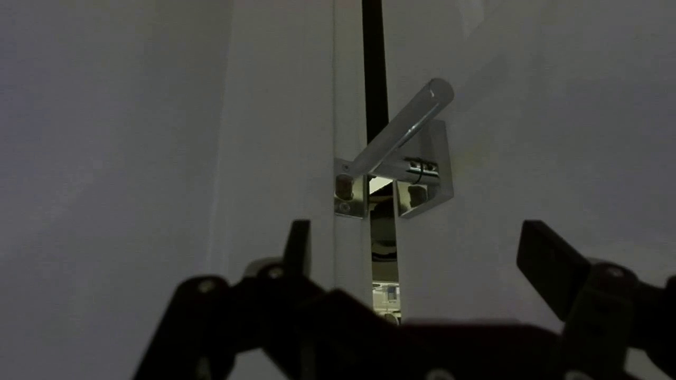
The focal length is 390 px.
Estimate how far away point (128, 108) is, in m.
0.321
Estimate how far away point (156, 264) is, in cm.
28.9
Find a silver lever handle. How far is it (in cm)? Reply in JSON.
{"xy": [433, 98], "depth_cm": 23.6}
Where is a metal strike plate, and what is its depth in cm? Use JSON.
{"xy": [350, 189], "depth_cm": 37.2}
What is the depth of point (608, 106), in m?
0.230
